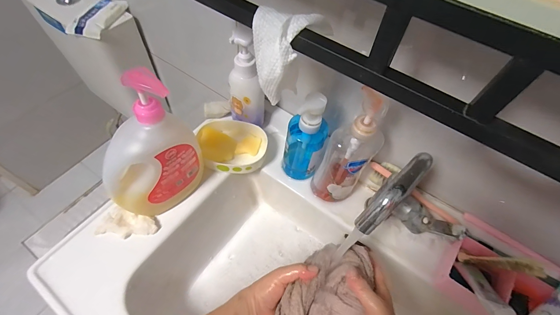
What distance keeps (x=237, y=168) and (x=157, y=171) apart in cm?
15.6

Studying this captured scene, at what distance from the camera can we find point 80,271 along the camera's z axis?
0.44 metres

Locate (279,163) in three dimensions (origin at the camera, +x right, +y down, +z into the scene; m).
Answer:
(0.000, 0.012, 0.573)

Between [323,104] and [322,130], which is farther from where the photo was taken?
[322,130]

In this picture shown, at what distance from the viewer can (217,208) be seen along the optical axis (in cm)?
54.5

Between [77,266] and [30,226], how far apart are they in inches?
45.34

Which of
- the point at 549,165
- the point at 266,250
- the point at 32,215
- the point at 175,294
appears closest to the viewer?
the point at 549,165

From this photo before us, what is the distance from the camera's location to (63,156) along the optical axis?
1537 millimetres

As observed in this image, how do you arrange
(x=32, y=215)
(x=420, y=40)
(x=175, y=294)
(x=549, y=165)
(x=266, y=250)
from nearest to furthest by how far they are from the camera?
(x=549, y=165), (x=420, y=40), (x=175, y=294), (x=266, y=250), (x=32, y=215)

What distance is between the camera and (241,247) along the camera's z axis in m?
0.59

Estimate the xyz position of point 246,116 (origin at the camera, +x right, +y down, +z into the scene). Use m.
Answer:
(-0.066, -0.081, 0.558)

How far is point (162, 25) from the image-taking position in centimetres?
75.5

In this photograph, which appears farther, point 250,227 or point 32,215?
point 32,215

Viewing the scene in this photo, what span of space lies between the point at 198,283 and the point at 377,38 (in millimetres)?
522

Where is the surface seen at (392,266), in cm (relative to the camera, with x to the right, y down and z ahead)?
(19.6, 19.1, 48.8)

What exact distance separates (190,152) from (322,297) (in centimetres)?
28.5

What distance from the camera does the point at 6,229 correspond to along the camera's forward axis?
1.23 metres

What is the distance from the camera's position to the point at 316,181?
513mm

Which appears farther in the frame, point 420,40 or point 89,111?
point 89,111

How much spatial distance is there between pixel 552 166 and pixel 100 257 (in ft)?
1.91

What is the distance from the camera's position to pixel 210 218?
0.54 meters

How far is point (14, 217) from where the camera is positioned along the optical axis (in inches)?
49.44

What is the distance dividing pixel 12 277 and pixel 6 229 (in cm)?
21.7
